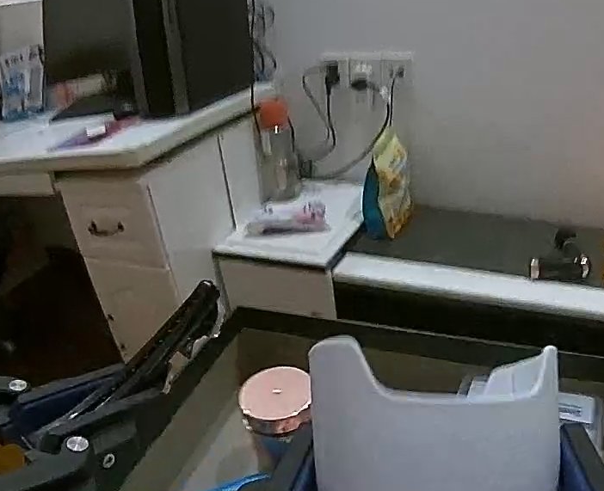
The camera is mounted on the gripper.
Question: How far away from the viewer does the point at (x=424, y=461) sit, in inches?
Answer: Somewhere near 3.3 inches.

Question: Tell me the distance between the point at (x=543, y=254) and the point at (x=561, y=208). [inches]
Answer: My estimate is 7.8 inches.

Question: Along the viewing direction, how far away is the point at (x=561, y=208), in inches?
Answer: Roughly 45.1 inches.

Question: The point at (x=365, y=272) is how far from the camera, in inches?
Answer: Roughly 42.1 inches from the viewpoint.

